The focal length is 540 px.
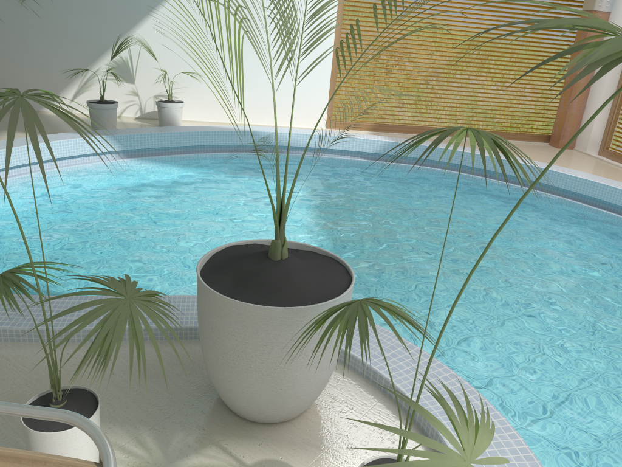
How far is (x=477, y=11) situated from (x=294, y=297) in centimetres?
1434

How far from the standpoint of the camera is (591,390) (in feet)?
10.5

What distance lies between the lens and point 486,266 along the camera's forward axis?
15.8ft

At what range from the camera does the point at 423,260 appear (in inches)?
189

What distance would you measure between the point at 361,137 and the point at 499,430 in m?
6.33

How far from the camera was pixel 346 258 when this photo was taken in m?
4.70

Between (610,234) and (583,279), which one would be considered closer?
(583,279)

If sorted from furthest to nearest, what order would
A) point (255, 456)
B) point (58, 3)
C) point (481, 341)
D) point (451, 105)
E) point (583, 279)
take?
point (451, 105) > point (58, 3) > point (583, 279) > point (481, 341) > point (255, 456)

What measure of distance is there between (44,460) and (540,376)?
2.92 meters

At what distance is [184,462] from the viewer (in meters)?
2.08

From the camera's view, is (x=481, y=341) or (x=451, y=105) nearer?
(x=481, y=341)

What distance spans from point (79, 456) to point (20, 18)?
7765 millimetres

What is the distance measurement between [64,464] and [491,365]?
9.00 ft

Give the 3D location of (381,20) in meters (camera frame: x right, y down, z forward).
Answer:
(2.07, -6.20, 15.73)

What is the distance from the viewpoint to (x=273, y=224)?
5.33 m

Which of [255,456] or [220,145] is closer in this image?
[255,456]

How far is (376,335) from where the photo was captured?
152 cm

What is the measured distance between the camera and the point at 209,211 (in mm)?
5494

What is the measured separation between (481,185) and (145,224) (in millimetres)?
4631

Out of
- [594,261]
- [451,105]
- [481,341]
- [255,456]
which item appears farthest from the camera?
[451,105]

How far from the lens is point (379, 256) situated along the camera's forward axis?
15.8ft

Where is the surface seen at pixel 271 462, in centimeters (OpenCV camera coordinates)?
(-16, 90, 212)

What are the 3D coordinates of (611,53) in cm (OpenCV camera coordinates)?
(47, -28, 84)
